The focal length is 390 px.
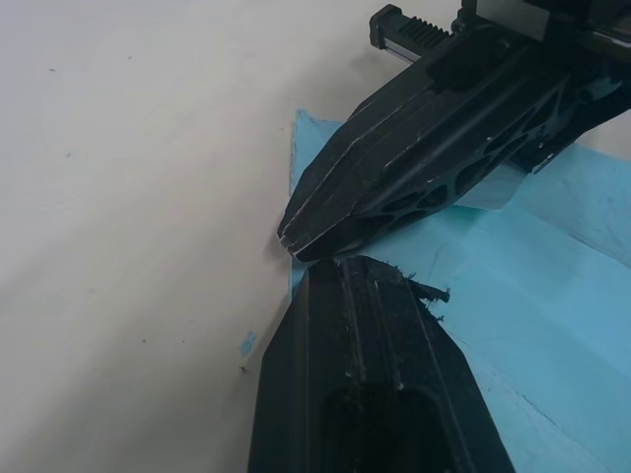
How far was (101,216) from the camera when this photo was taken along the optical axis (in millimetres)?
104

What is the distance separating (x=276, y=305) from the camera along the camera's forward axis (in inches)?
3.74

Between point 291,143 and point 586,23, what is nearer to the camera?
point 586,23

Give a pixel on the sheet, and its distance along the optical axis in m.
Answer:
(532,297), 0.097 m

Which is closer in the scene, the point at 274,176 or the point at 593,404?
the point at 593,404

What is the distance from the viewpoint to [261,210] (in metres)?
0.108

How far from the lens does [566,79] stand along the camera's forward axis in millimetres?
87

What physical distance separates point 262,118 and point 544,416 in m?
0.111

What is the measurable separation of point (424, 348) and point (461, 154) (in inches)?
1.63

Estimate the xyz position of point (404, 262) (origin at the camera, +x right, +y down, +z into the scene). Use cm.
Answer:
(2.3, 0.7, 10.0)

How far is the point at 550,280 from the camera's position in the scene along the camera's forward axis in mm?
100

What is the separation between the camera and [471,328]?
9.2 cm

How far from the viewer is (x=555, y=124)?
10.0 cm

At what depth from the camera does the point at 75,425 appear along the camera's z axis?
7.9cm

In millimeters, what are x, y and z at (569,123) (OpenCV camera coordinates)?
(68, -30, 102)

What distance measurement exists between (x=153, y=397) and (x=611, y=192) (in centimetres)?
13.6

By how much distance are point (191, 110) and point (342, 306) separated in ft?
0.302
